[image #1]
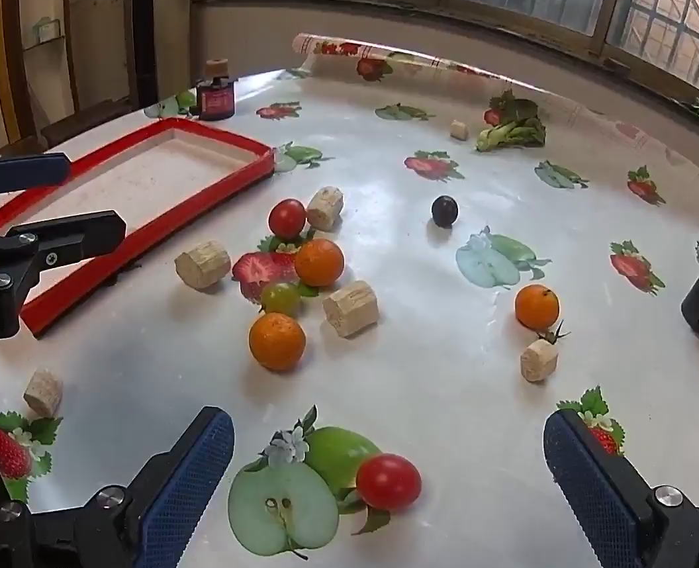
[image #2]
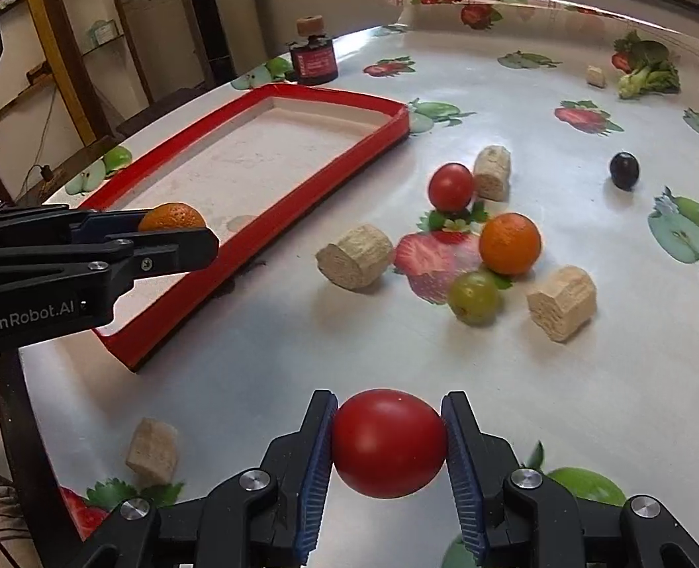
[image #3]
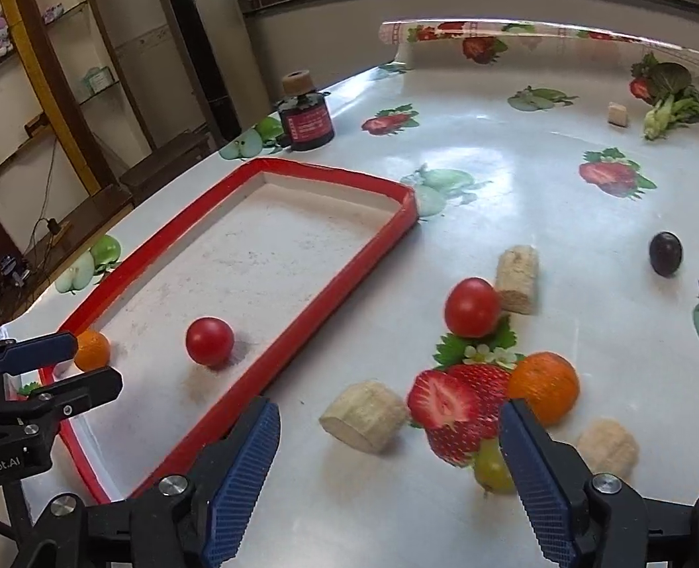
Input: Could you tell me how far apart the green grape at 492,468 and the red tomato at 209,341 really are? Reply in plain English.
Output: Going straight from the green grape at 492,468 to the red tomato at 209,341 covers 7.1 inches.
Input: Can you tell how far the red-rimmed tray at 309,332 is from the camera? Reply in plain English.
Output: In this image, the depth of the red-rimmed tray at 309,332 is roughly 9.6 inches.
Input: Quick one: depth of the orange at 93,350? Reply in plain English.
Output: Along the camera's viewing axis, the orange at 93,350 is 10.7 inches out.
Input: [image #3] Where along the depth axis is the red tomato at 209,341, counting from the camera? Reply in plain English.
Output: From the lens, the red tomato at 209,341 is about 9.6 inches away.
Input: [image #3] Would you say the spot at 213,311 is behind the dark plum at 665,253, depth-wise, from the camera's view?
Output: Yep
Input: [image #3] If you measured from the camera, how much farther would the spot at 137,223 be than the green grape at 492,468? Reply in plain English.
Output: The range offset of the spot at 137,223 beyond the green grape at 492,468 is 10.4 inches.
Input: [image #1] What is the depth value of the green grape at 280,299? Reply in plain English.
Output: The photo places the green grape at 280,299 at a depth of 10.6 inches.
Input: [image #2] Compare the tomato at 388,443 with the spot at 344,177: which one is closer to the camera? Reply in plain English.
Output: Of the tomato at 388,443 and the spot at 344,177, the one in front from the camera's view is the tomato at 388,443.
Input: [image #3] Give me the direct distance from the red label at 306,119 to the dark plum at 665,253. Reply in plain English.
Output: The 3D distance between the red label at 306,119 and the dark plum at 665,253 comes to 15.0 inches.
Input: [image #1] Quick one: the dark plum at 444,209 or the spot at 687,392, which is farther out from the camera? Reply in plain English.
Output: As for the spot at 687,392 and the dark plum at 444,209, the farther away is the dark plum at 444,209.
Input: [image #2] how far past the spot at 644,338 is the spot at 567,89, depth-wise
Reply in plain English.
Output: The depth offset of the spot at 567,89 relative to the spot at 644,338 is 8.6 inches.
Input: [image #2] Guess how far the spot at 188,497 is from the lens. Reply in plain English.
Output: The spot at 188,497 has a depth from the camera of 6.5 inches.
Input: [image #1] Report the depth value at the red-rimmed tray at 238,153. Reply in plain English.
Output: Along the camera's viewing axis, the red-rimmed tray at 238,153 is 17.4 inches out.
